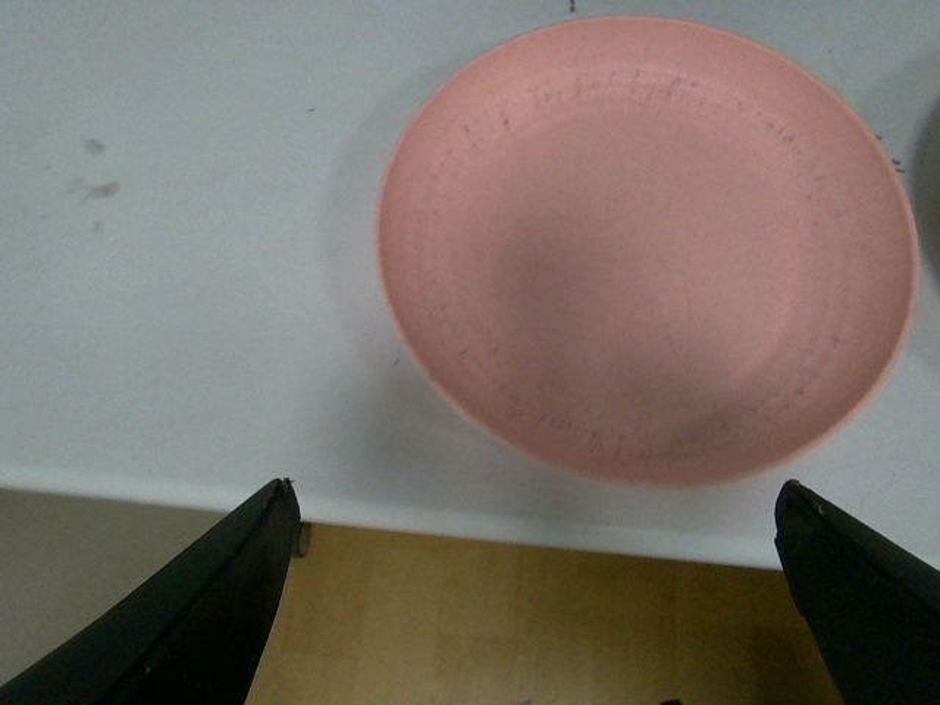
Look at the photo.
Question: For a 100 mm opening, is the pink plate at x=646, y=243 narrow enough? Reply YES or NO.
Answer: NO.

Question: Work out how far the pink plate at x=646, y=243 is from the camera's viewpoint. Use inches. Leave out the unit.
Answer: 10.7

